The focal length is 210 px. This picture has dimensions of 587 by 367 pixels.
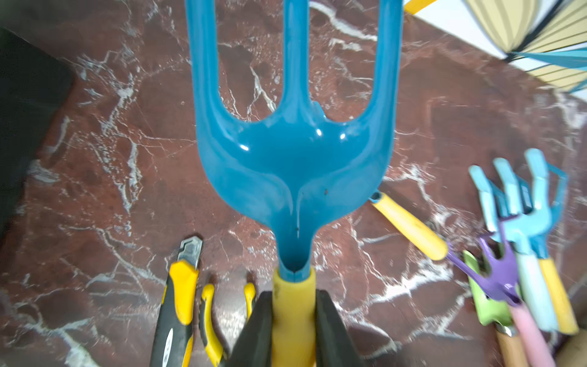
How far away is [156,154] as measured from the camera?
0.21 m

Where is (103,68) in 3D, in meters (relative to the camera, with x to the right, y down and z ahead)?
(-0.191, -0.108, 0.206)

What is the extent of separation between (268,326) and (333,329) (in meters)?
0.02

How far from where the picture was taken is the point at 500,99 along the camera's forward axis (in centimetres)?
26.8

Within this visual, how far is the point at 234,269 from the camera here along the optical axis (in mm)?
229

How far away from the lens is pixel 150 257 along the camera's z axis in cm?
21.8

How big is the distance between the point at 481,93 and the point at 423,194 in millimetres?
144

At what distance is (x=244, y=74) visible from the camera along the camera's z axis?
22.4 centimetres

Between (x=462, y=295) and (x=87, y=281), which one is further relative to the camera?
(x=462, y=295)

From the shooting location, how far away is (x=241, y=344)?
0.06 m

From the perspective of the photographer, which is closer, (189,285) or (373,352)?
(189,285)

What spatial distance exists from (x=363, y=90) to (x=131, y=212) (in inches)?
11.22

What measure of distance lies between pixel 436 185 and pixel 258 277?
243mm

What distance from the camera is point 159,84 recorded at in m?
0.21

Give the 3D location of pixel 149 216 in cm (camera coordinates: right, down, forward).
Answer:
(-15.2, 3.3, 21.6)

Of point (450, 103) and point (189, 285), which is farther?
point (450, 103)

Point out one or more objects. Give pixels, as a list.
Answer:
- blue rake (296, 158)

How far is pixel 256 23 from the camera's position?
8.84 inches
